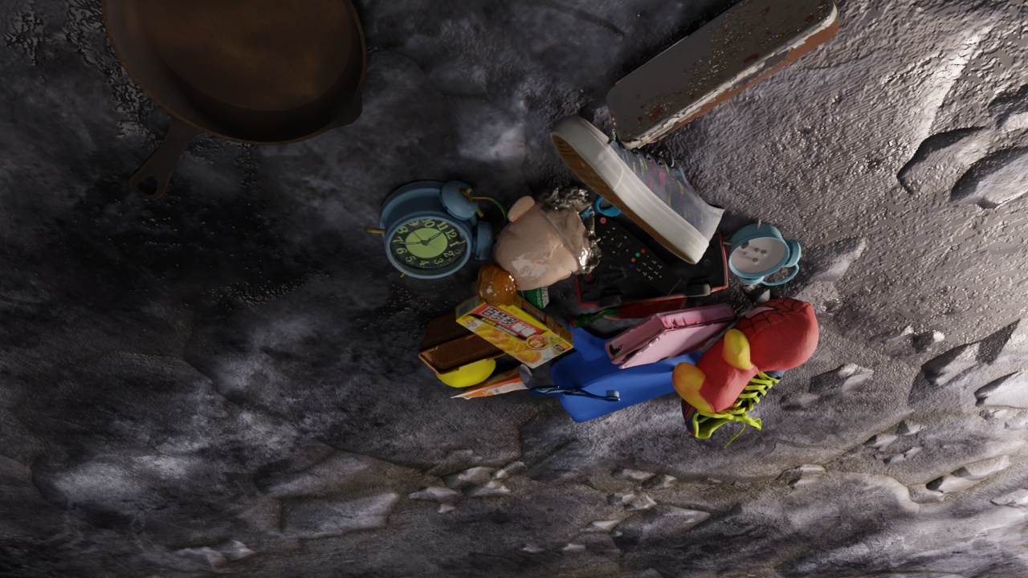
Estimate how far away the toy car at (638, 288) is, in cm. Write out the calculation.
Endpoints: (577, 298), (727, 260)
True size ≈ 19.5 cm
Size in pixels = √((727 - 577)² + (298 - 260)²) = 155 px
Focal length ≈ 740 px
Distance = focal length · true size / size in pixels = 740 · 19.5 / 155 = 93.1 cm
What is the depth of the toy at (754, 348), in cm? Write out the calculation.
Endpoints: (678, 394), (815, 313)
True size ≈ 22.0 cm
Size in pixels = √((815 - 678)² + (394 - 313)²) = 159 px
Distance = focal length · true size / size in pixels = 740 · 22.0 / 159 = 102.4 cm
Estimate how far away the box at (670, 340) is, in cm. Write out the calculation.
Endpoints: (607, 352), (736, 315)
True size ≈ 17.7 cm
Size in pixels = √((736 - 607)² + (352 - 315)²) = 134 px
Distance = focal length · true size / size in pixels = 740 · 17.7 / 134 = 97.7 cm
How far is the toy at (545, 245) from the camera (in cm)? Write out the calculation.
Endpoints: (476, 289), (596, 239)
True size ≈ 15.3 cm
Size in pixels = √((596 - 476)² + (289 - 239)²) = 130 px
Distance = focal length · true size / size in pixels = 740 · 15.3 / 130 = 87.1 cm
